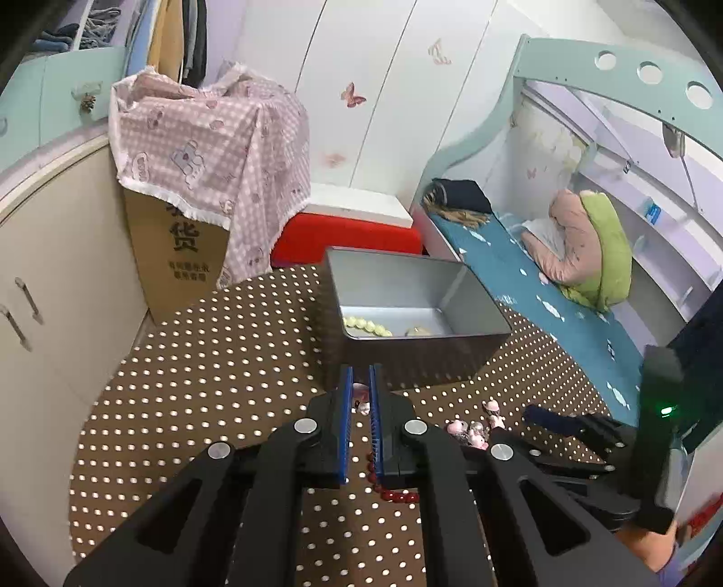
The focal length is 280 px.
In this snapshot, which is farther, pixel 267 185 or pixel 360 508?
pixel 267 185

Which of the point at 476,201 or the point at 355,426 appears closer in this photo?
the point at 355,426

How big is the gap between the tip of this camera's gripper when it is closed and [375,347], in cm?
3.8

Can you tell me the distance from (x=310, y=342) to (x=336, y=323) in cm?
6.8

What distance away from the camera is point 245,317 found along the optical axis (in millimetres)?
232

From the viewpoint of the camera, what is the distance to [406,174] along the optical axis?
144.0 centimetres

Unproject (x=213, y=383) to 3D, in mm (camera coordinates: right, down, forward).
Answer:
(-110, 59, 178)

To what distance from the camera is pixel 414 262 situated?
25.0 cm

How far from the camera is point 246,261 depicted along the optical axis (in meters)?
0.66

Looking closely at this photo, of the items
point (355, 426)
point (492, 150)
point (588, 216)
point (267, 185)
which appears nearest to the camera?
point (355, 426)

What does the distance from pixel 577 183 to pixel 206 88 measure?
2325mm

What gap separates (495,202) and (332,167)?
1062 mm

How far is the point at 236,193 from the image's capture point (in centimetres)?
58.8

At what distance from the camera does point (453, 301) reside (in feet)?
0.94

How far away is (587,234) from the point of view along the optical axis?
1051mm

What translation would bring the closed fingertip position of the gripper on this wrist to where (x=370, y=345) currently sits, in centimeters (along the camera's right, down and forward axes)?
(0.5, -0.9, 3.4)

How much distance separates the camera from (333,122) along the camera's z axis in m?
1.18

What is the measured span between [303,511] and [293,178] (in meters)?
1.18

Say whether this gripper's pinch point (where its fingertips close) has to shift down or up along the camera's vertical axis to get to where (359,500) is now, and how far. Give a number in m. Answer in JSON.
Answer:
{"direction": "down", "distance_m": 0.092}

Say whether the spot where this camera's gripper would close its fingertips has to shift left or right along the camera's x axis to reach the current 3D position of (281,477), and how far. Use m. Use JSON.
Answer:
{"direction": "left", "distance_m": 0.018}

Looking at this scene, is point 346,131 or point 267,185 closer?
point 267,185

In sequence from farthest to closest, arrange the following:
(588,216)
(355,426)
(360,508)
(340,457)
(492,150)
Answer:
(492,150), (588,216), (355,426), (360,508), (340,457)

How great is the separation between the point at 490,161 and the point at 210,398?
1775 millimetres

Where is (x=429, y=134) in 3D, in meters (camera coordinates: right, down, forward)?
(0.355, -0.908, 1.280)

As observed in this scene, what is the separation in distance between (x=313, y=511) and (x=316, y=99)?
146.5cm

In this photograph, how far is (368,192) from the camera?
144.6 cm

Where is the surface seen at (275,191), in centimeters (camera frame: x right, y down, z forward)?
(-29.2, -37.2, 85.3)
